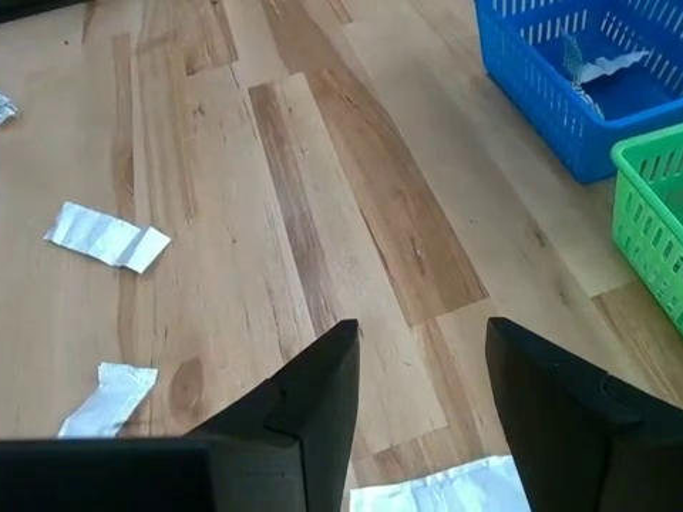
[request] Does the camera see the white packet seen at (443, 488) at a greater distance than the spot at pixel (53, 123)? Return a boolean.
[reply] False
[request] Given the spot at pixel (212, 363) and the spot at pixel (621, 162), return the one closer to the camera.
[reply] The spot at pixel (621, 162).
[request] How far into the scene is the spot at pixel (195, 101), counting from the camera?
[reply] 35.9 centimetres.
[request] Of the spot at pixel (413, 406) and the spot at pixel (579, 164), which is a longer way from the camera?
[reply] The spot at pixel (579, 164).
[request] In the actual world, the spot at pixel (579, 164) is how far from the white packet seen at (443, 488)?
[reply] 17.9 centimetres.
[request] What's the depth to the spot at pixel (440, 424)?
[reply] 19.7 centimetres.
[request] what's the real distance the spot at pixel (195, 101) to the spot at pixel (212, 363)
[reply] 21.5 centimetres.
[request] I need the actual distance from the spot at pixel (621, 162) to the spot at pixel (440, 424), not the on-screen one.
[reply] 13.6 centimetres.
